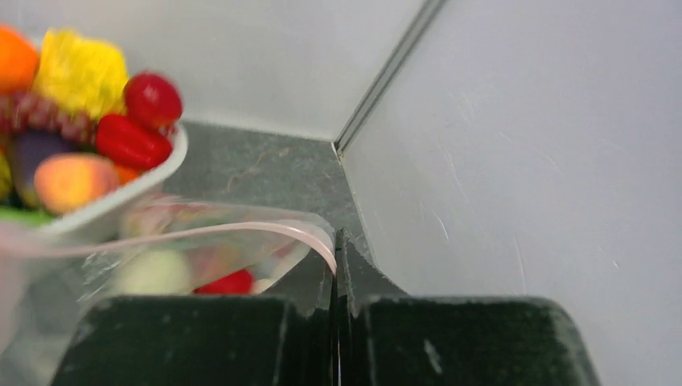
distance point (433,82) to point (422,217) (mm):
254
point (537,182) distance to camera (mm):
469
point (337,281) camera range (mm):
90
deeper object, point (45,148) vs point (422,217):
point (422,217)
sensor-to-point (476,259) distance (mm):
545
